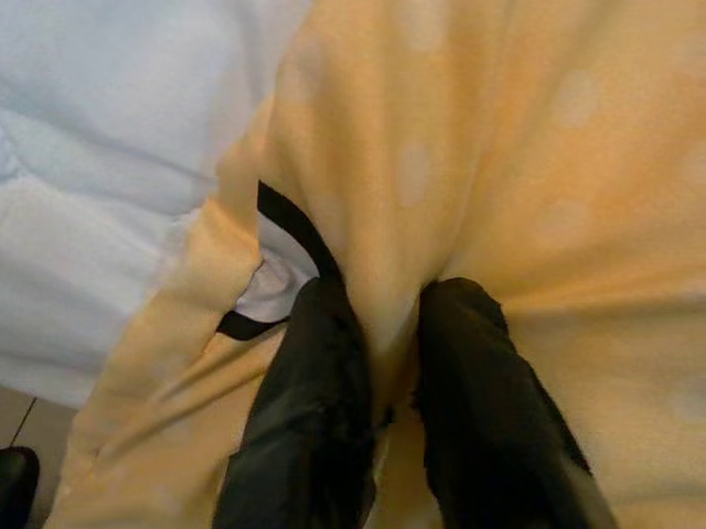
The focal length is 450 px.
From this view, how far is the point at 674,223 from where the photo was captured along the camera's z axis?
0.275 feet

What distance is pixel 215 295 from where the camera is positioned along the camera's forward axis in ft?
0.34

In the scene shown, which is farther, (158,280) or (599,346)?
(158,280)

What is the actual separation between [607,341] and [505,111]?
4.8 centimetres

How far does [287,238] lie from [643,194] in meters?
0.07

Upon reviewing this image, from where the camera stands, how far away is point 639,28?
84 millimetres

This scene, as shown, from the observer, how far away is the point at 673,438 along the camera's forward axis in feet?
0.27

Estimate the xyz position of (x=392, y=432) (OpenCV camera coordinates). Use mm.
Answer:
(7, 30, 78)

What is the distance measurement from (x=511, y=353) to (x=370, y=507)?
0.03 metres

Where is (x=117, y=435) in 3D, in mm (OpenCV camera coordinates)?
(-62, 46, 119)

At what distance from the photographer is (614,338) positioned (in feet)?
0.28

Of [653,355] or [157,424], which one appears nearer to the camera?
[653,355]

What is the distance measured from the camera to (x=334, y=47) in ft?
0.25

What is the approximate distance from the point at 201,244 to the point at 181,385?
0.119ft

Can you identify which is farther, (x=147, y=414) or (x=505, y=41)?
(x=147, y=414)

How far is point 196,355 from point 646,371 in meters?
0.10

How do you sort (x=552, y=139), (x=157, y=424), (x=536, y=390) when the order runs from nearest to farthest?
(x=536, y=390) < (x=552, y=139) < (x=157, y=424)

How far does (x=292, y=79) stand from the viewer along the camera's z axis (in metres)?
0.08

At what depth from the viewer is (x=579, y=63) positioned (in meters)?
0.08

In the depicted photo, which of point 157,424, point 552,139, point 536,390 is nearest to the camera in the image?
point 536,390

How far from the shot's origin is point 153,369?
0.11 metres

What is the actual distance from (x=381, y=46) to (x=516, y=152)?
1.28 inches

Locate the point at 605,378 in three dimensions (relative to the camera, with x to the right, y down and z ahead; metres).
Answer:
(0.048, 0.022, 0.085)
